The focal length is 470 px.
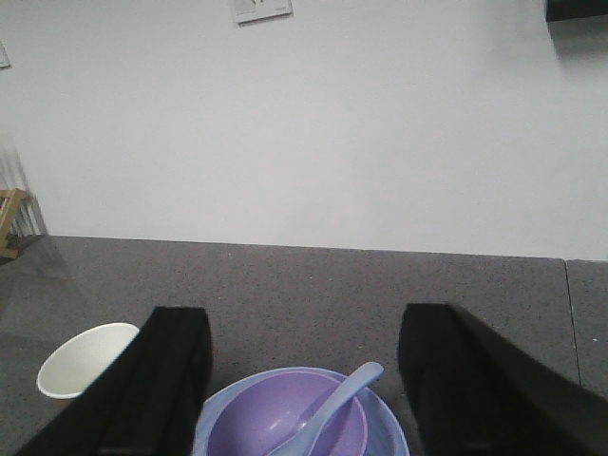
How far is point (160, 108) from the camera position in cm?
78.0

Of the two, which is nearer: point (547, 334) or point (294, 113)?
point (547, 334)

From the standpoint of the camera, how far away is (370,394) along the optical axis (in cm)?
45.2

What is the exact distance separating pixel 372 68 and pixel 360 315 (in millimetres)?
322

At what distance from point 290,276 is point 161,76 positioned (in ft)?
1.239

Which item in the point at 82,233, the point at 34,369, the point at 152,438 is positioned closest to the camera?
the point at 152,438

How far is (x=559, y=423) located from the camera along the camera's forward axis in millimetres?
71

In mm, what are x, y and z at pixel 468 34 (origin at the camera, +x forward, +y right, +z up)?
(556, 193, 210)

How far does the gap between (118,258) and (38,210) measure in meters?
0.283

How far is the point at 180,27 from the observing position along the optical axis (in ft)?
2.287

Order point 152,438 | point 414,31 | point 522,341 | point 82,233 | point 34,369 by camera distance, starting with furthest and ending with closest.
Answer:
point 82,233 > point 34,369 > point 414,31 > point 522,341 > point 152,438

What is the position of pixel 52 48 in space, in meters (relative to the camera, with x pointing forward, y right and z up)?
(0.812, -0.429, 0.283)

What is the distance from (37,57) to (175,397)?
926 mm

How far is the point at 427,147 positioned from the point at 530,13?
7.58 inches

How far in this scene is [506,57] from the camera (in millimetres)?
552

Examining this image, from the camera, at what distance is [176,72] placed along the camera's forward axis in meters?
0.736

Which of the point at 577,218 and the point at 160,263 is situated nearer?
the point at 577,218

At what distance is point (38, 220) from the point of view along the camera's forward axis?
1057 mm

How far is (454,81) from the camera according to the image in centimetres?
58.5

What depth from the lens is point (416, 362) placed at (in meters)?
0.102

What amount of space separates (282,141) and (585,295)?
449mm

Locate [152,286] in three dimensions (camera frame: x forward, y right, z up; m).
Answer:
(0.783, -0.250, -0.121)

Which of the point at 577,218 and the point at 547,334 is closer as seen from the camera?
the point at 547,334
